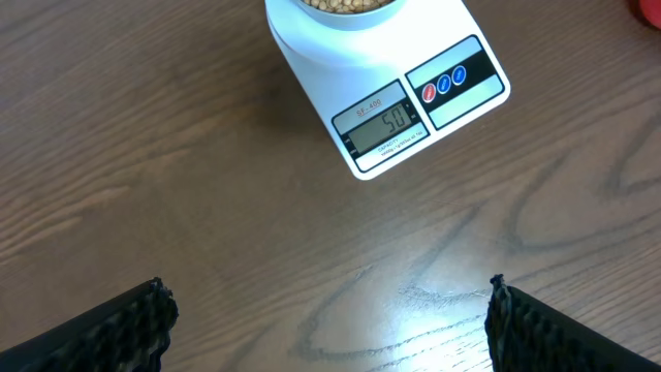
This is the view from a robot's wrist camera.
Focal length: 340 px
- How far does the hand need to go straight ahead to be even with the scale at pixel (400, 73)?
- 22.4 centimetres
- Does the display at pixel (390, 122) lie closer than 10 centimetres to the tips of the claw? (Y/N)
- N
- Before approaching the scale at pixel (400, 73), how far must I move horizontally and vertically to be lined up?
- right 5.7 centimetres and up 3.4 centimetres
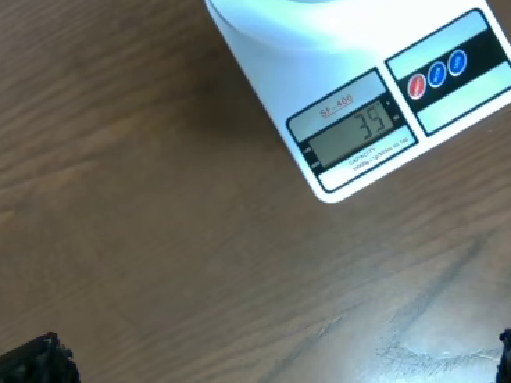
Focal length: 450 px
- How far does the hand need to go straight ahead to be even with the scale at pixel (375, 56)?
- 22.5 centimetres
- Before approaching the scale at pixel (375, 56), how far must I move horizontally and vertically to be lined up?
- right 5.5 centimetres and up 3.5 centimetres
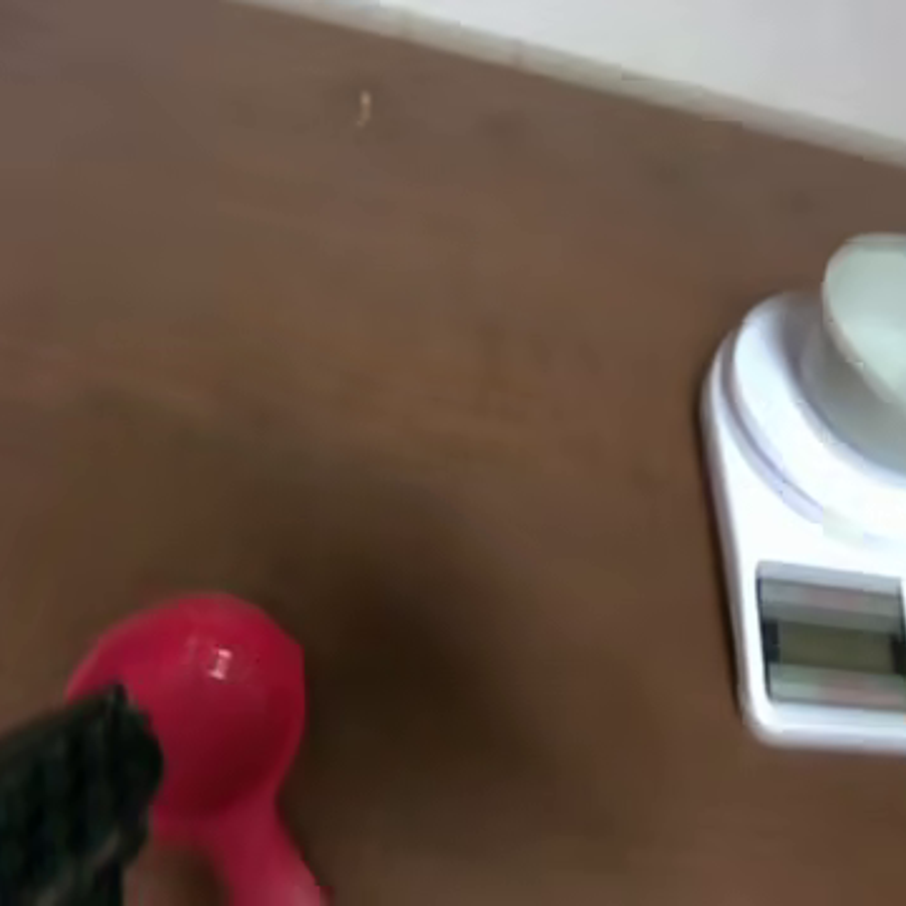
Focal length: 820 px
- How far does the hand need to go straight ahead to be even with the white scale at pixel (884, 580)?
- 20.9 centimetres
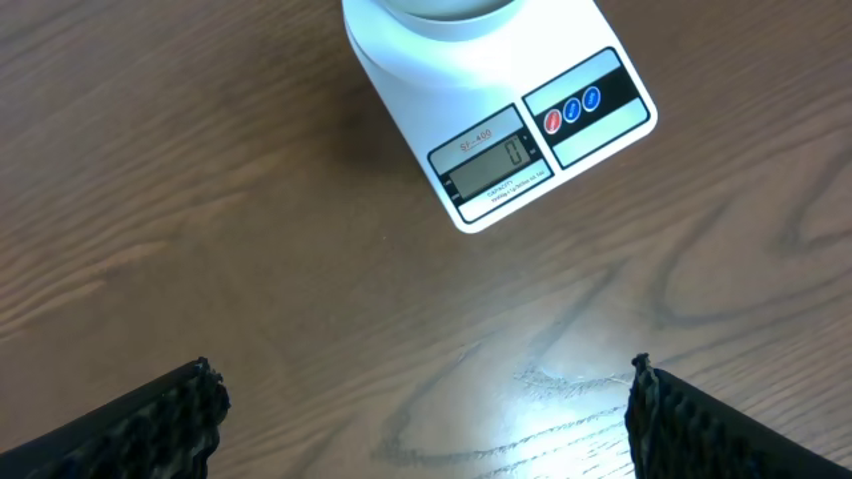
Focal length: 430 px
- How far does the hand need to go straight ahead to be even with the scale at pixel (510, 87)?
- 22.7 centimetres
